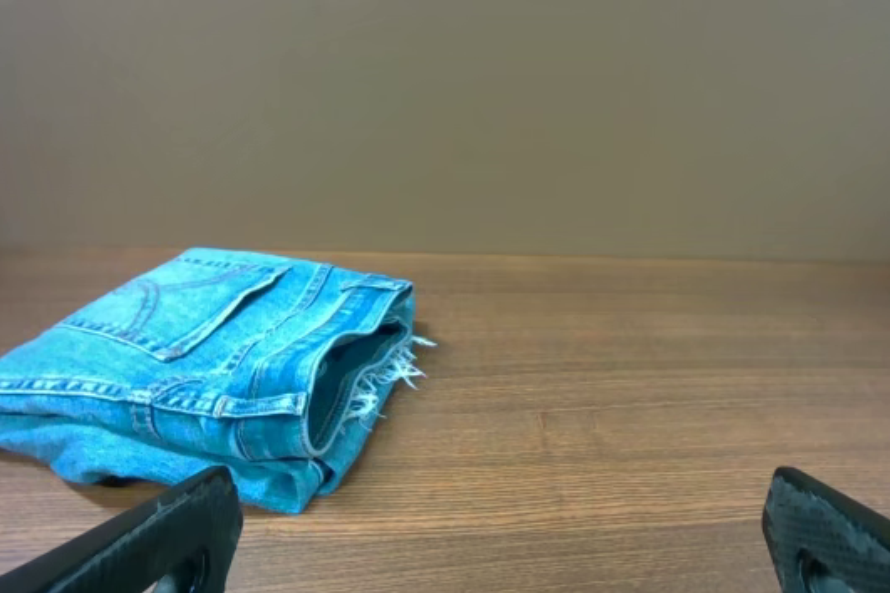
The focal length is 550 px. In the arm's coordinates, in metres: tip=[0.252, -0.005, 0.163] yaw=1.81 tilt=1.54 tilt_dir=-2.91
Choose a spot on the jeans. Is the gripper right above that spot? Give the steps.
Jeans: at (228, 366)
Going straight down, the gripper lands: below the image
Error right in the image: about -0.157 m
Error up in the image: about 0.201 m
Image right, in the arm's axes = (cos(yaw), sin(yaw)) = (cos(1.81), sin(1.81)) = (-0.237, 0.972)
Image up, in the arm's axes = (-sin(yaw), cos(yaw)) = (-0.972, -0.237)
Move = error right * image right + error up * image up = -0.157 * (-0.237, 0.972) + 0.201 * (-0.972, -0.237) = (-0.158, -0.200) m
Target = tip + move = (0.252, -0.005) + (-0.158, -0.200) = (0.094, -0.205) m
Distance to move = sqrt((-0.158)^2 + (-0.200)^2) = 0.255 m
Lined up (within 0.02 m)? 0.255 >= 0.02, so no
